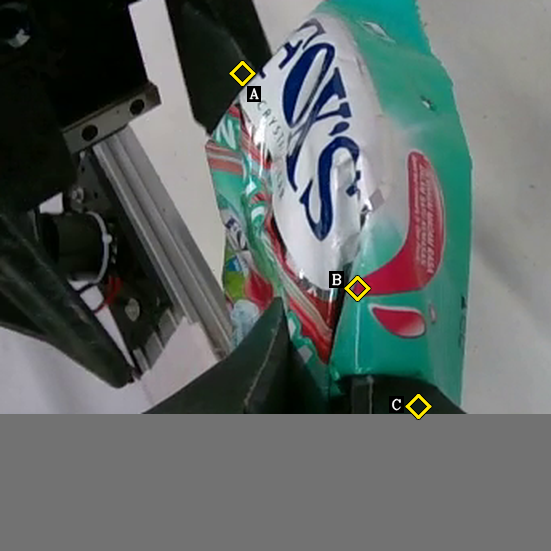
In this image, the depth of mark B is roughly 10.3 centimeters.
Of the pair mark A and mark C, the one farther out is mark A.
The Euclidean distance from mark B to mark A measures 10.9 centimeters.
